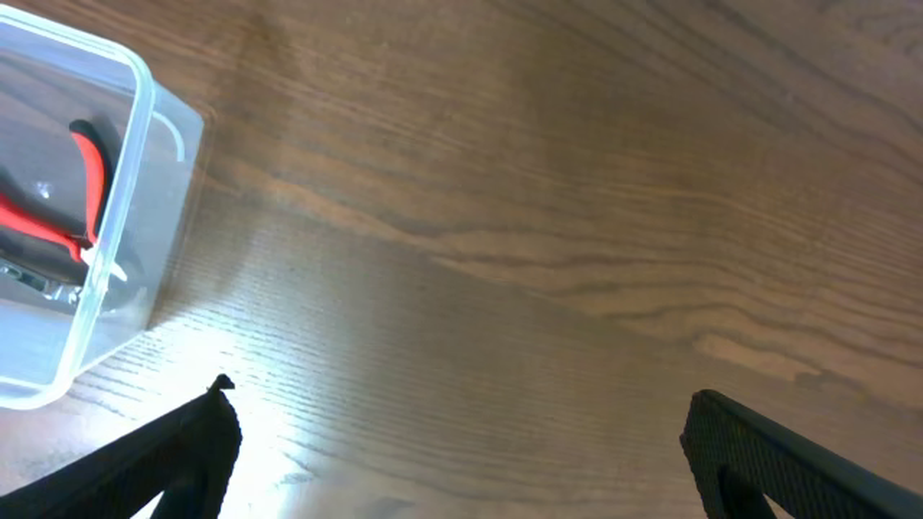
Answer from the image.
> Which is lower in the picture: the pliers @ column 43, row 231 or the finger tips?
The finger tips are lower in the picture.
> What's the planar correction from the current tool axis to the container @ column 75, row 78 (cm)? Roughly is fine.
It's 25 centimetres to the left and 5 centimetres up in the gripper's frame.
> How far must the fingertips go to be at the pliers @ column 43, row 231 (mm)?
345 millimetres.
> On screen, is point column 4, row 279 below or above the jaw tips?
Point column 4, row 279 appears above the jaw tips in the frame.
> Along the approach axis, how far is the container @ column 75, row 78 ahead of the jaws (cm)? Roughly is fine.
25 centimetres forward.
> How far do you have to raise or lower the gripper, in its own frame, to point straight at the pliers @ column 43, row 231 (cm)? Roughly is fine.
The up/down offset of the pliers @ column 43, row 231 from the tool axis, in the gripper's own frame, is 4 centimetres down.
